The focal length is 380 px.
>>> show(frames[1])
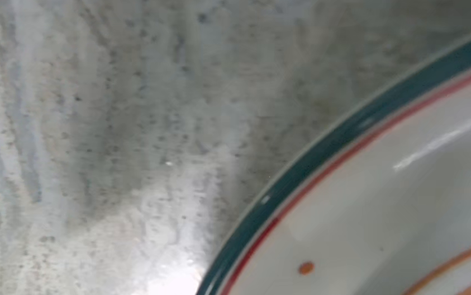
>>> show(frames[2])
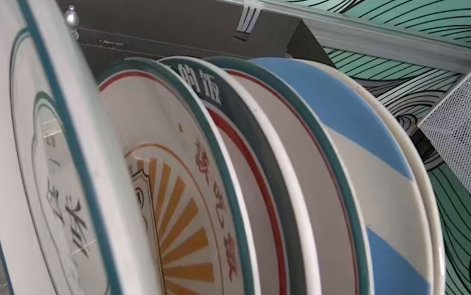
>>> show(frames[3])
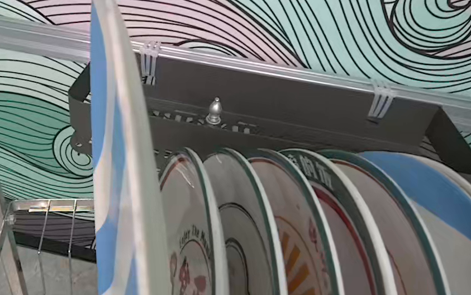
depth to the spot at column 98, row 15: 9 cm
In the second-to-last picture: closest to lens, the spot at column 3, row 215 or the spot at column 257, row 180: The spot at column 257, row 180
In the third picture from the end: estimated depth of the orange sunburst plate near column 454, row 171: 8 cm
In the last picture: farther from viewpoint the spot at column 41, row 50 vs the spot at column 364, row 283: The spot at column 41, row 50
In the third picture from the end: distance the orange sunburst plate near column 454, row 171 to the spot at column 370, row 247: 2 cm
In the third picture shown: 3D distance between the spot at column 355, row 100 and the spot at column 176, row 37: 22 cm
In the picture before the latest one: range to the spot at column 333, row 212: 15 cm
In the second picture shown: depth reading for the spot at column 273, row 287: 14 cm
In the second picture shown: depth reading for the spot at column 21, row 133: 15 cm
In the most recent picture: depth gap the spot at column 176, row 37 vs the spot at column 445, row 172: 23 cm
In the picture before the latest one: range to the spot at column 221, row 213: 14 cm
